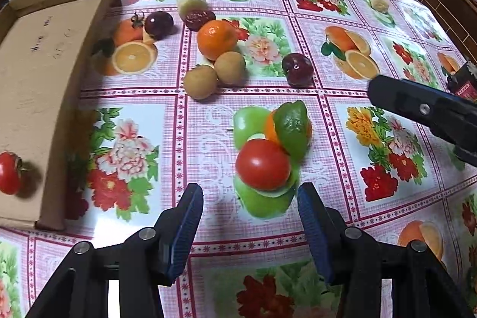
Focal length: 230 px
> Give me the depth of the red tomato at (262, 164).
5.4 inches.
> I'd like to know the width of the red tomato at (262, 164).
1.4 inches.
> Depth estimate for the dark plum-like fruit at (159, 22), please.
7.8 inches.
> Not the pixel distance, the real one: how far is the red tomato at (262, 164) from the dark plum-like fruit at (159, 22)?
6.6 inches.
